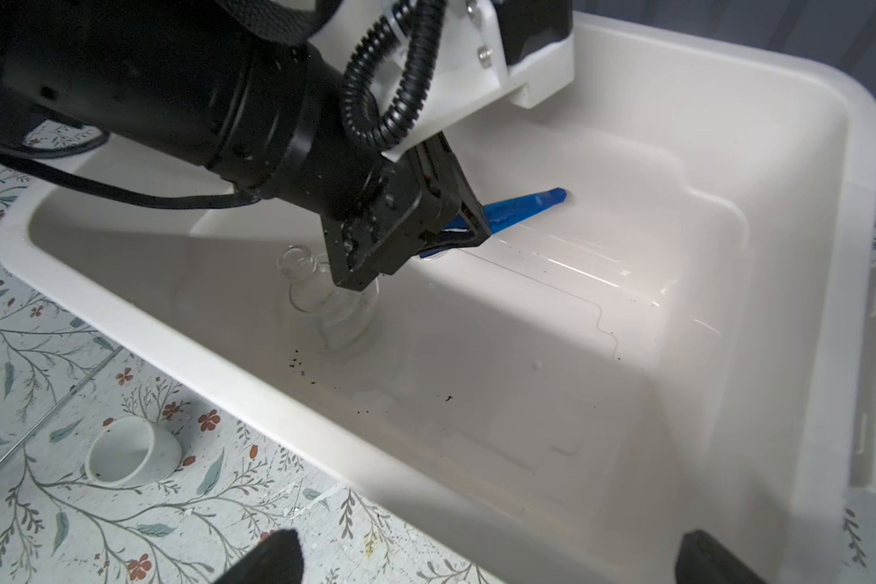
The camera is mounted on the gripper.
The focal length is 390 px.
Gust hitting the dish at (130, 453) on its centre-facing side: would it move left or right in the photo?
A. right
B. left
B.

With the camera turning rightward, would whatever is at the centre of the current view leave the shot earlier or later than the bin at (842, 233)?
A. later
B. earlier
B.

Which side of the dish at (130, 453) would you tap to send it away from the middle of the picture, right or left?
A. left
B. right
B.

